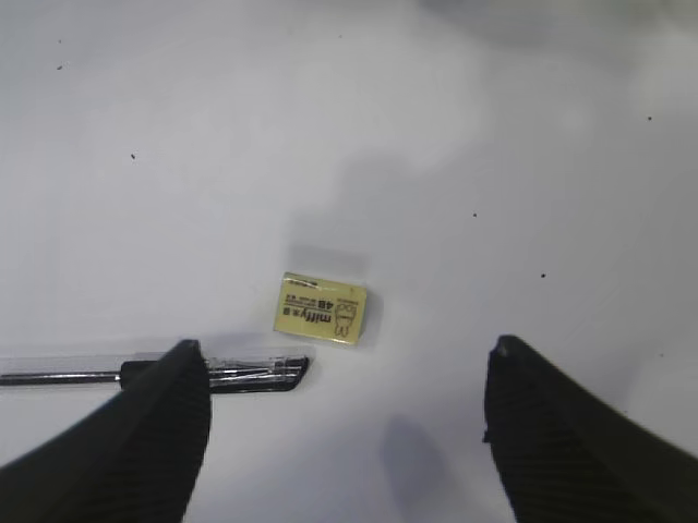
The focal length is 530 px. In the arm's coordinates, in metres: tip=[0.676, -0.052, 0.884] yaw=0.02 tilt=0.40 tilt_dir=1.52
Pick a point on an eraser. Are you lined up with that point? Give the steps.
Eraser: at (320, 309)
Spot straight below the gripper: (336, 303)
Gap right in the image ≈ -0.006 m
Gap up in the image ≈ -0.002 m
Image right, in the arm's axes = (cos(yaw), sin(yaw)) = (cos(0.02), sin(0.02)) = (1.000, 0.020)
Image up, in the arm's axes = (-sin(yaw), cos(yaw)) = (-0.020, 1.000)
Move = gap right × image right + gap up × image up = -0.006 × (1.000, 0.020) + (-0.002) × (-0.020, 1.000) = (-0.006, -0.002) m
New position = tip + move = (0.676, -0.052) + (-0.006, -0.002) = (0.670, -0.054) m
Length of the move = √((-0.006)² + (-0.002)²) = 0.006 m
Lined up (within 0.02 m)? 0.006 < 0.02, so yes
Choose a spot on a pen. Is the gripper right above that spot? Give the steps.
Pen: at (254, 376)
Spot straight below the gripper: (336, 303)
Gap right in the image ≈ -0.031 m
Gap up in the image ≈ -0.027 m
Image right, in the arm's axes = (cos(yaw), sin(yaw)) = (cos(0.02), sin(0.02)) = (1.000, 0.020)
Image up, in the arm's axes = (-sin(yaw), cos(yaw)) = (-0.020, 1.000)
Move = gap right × image right + gap up × image up = -0.031 × (1.000, 0.020) + (-0.027) × (-0.020, 1.000) = (-0.030, -0.028) m
New position = tip + move = (0.676, -0.052) + (-0.030, -0.028) = (0.646, -0.080) m
Length of the move = √((-0.030)² + (-0.028)²) = 0.041 m
Lined up (within 0.02 m)? 0.041 ≥ 0.02, so no
